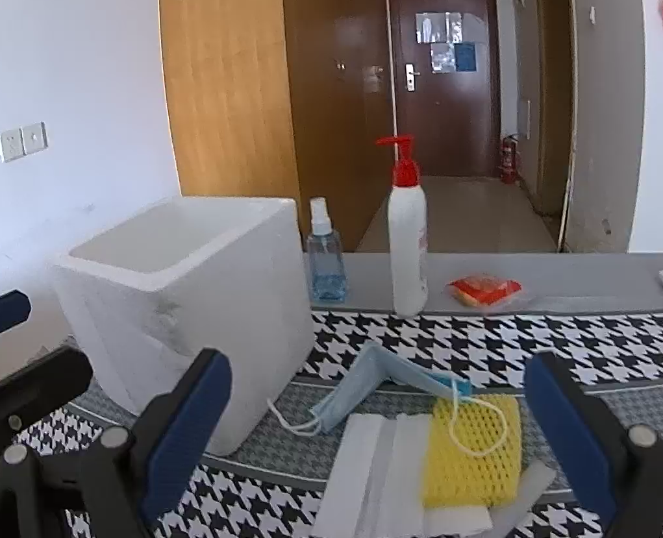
depth reading for the point at column 313, row 507 (cm): 24.8
the point at column 660, row 74 range from camera (cm): 85.0
the point at column 304, row 289 camera distance (cm): 38.4
